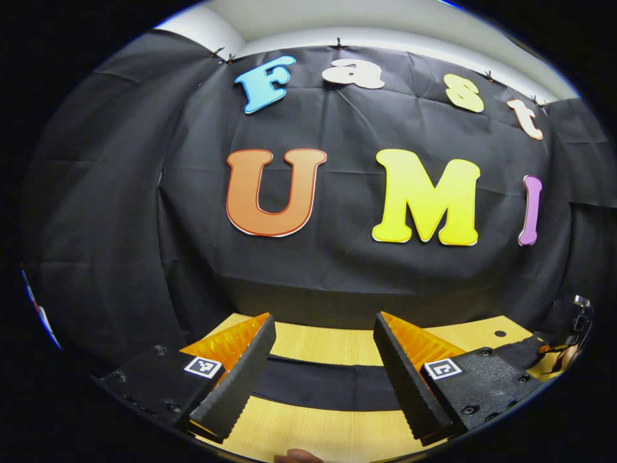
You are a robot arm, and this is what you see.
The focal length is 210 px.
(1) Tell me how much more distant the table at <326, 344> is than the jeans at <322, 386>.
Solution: Approx. 20.5 centimeters
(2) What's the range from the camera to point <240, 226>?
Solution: Approx. 60.2 centimeters
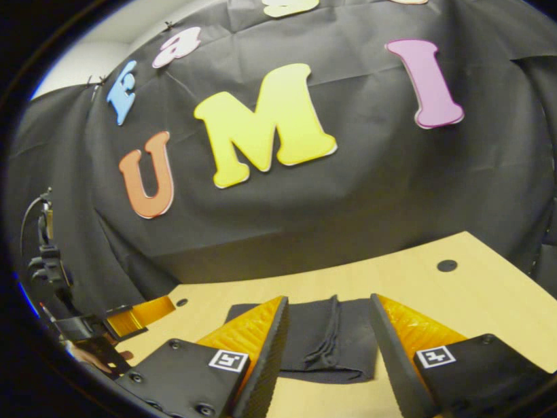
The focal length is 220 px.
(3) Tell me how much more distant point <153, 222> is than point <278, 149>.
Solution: Approx. 17.7 centimeters
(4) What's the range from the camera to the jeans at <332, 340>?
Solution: Approx. 30.5 centimeters
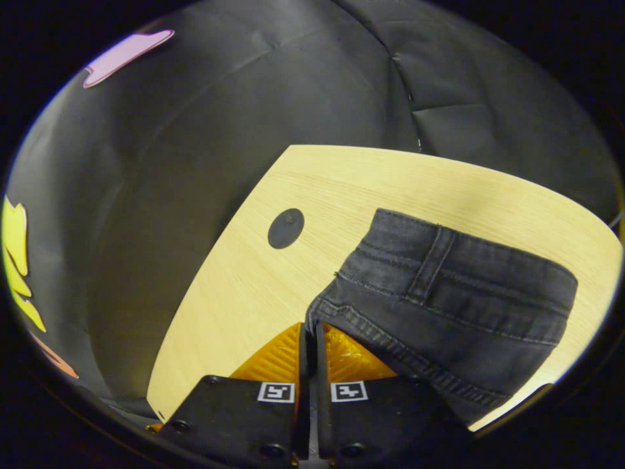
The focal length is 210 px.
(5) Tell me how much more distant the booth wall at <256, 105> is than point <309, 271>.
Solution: Approx. 5.2 centimeters
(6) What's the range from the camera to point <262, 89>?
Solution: Approx. 22.6 centimeters
